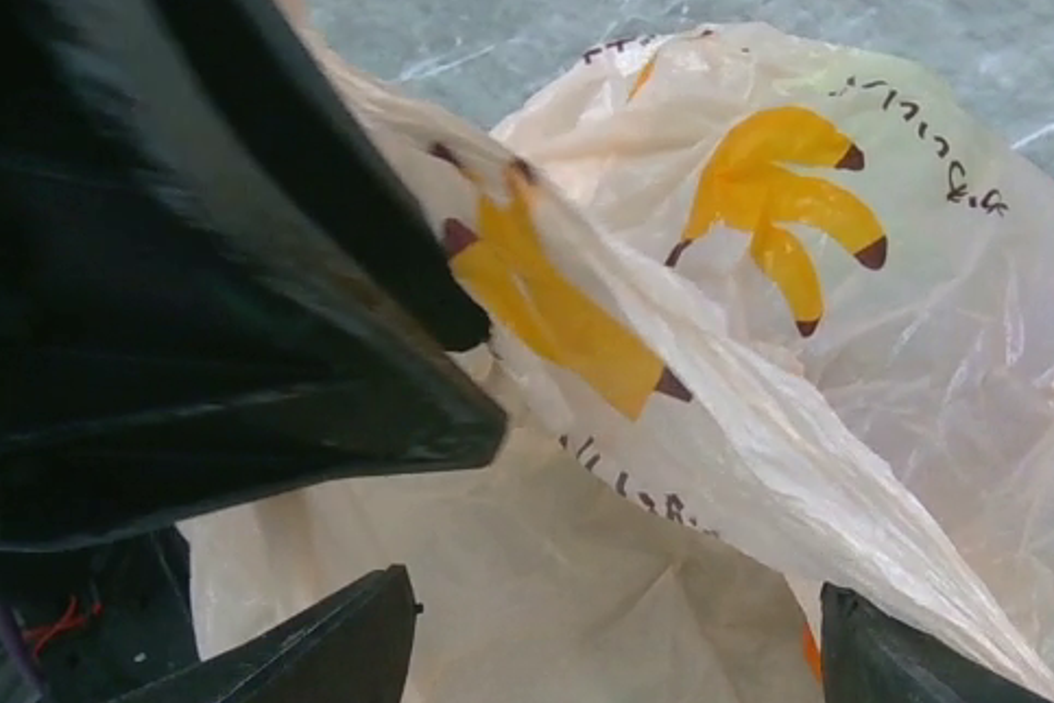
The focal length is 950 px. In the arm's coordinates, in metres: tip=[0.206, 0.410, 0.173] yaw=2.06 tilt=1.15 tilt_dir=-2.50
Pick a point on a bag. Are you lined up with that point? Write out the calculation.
Bag: pixel (882, 394)
Spot straight below the gripper: (788, 657)
Error right in the picture ~ 0.039 m
Error up in the picture ~ 0.050 m
Picture right, in the arm's axes = (cos(yaw), sin(yaw)) = (cos(2.06), sin(2.06)) = (-0.470, 0.883)
Picture up, in the arm's axes = (-sin(yaw), cos(yaw)) = (-0.883, -0.470)
Move = error right * picture right + error up * picture up = 0.039 * (-0.470, 0.883) + 0.050 * (-0.883, -0.470) = (-0.062, 0.011) m
New position = tip + move = (0.206, 0.410) + (-0.062, 0.011) = (0.144, 0.421) m
Distance to move = sqrt((-0.062)**2 + 0.011**2) = 0.063 m
Lined up (within 0.02 m)? 0.063 >= 0.02, so no
